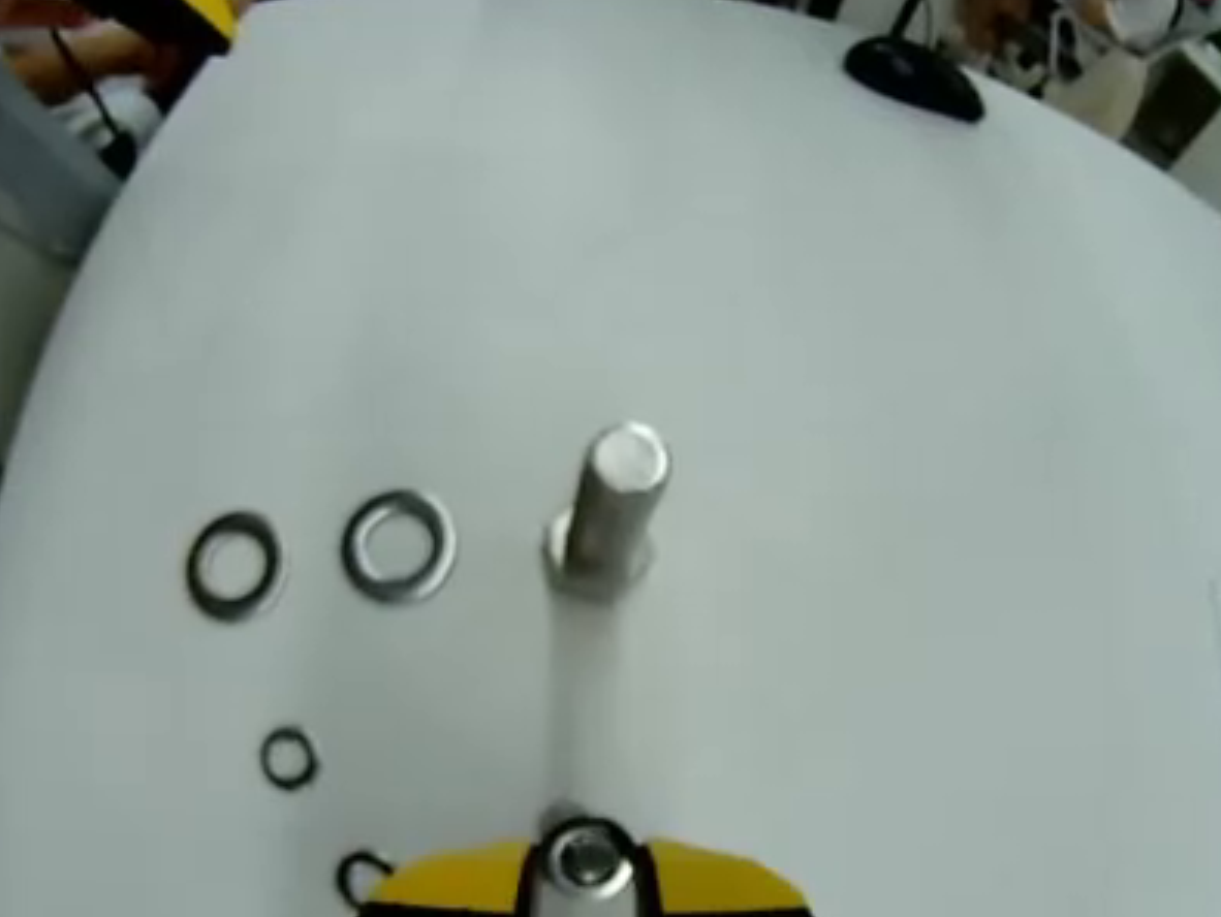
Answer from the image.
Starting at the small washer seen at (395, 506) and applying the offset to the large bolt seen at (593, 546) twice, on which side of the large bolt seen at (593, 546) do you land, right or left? right
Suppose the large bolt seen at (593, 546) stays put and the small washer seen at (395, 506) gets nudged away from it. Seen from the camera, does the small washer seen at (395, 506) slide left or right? left
